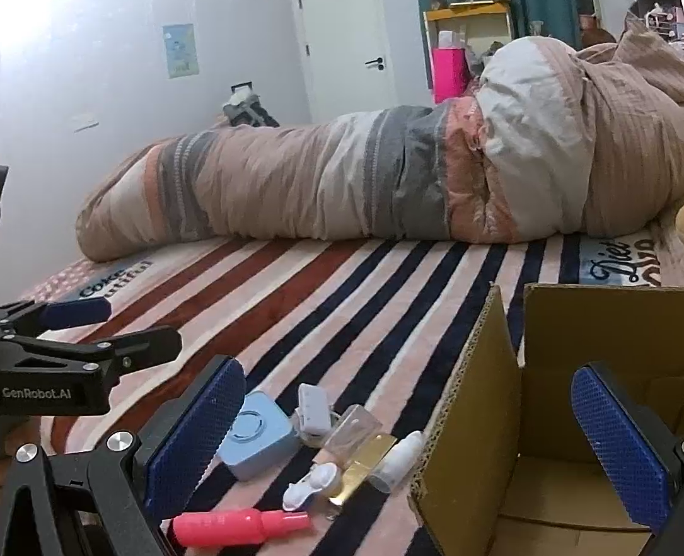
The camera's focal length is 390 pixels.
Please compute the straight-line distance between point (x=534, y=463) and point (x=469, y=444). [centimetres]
16.1 cm.
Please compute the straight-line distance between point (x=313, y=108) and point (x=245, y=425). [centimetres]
361.6 cm.
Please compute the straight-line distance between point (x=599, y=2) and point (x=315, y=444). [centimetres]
311.9 cm.
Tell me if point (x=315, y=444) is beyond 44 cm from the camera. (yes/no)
No.
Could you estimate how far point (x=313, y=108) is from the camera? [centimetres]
350.9 cm.
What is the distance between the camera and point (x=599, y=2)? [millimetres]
1770 mm.
